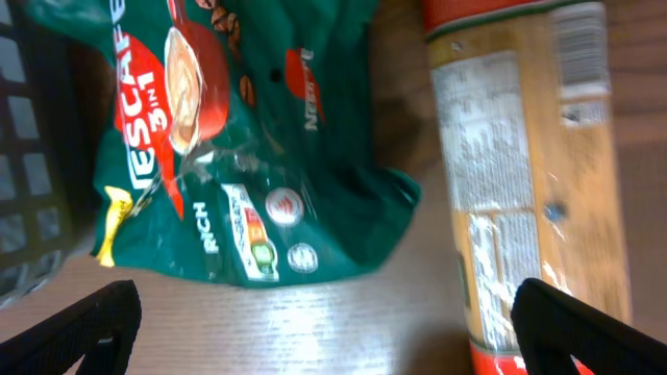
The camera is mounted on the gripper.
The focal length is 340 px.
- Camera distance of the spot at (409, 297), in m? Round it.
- 0.23 m
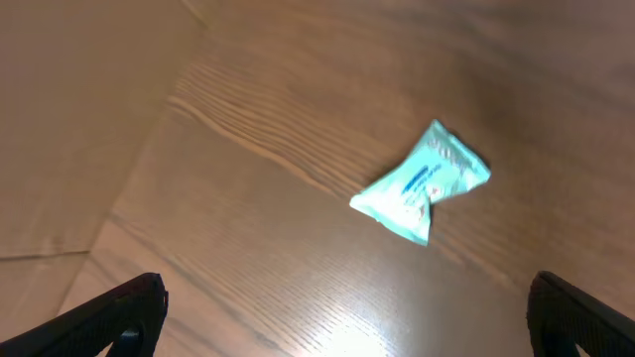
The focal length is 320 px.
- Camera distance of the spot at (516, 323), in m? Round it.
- 0.32 m
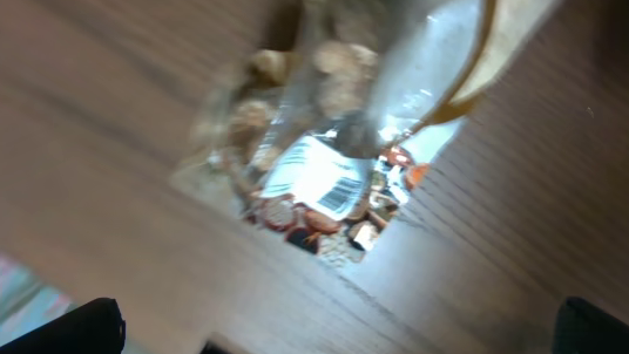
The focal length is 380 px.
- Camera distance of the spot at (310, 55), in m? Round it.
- 0.14 m
